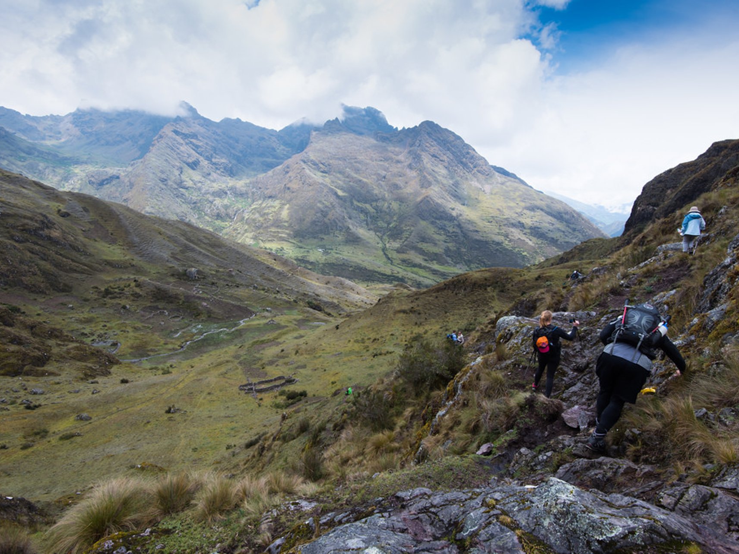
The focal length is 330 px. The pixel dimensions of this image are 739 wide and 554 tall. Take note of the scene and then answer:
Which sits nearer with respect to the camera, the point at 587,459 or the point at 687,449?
the point at 687,449

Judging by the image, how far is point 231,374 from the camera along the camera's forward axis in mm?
45607

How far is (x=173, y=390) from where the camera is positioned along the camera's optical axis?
39028mm

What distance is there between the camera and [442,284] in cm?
5448

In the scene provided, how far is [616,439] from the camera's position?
17.1ft

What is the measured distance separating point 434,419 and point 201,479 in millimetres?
6160

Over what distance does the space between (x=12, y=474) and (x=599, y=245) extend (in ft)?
281

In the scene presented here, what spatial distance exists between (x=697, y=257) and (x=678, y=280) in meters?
0.87

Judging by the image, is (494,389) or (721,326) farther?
(494,389)

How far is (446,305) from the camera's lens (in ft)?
162

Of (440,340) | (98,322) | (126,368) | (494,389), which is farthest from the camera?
(98,322)

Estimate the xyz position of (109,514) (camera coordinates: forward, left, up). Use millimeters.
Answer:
(5770, 4559, -4165)

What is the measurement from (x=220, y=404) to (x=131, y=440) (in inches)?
377

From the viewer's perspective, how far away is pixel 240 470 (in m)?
18.4

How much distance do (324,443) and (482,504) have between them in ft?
39.8

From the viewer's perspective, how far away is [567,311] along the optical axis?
13425 mm

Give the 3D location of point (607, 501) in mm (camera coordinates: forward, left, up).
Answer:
(3499, -2485, -2352)

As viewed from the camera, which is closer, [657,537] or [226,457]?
[657,537]

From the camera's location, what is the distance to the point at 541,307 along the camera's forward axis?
2049cm

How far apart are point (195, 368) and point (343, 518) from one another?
5425cm

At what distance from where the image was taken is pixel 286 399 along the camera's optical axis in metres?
33.7

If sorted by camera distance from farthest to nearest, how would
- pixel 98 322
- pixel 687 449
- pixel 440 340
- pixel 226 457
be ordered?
pixel 98 322 > pixel 440 340 > pixel 226 457 > pixel 687 449

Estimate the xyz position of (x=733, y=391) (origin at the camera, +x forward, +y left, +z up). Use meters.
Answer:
(4.60, -4.97, -1.57)
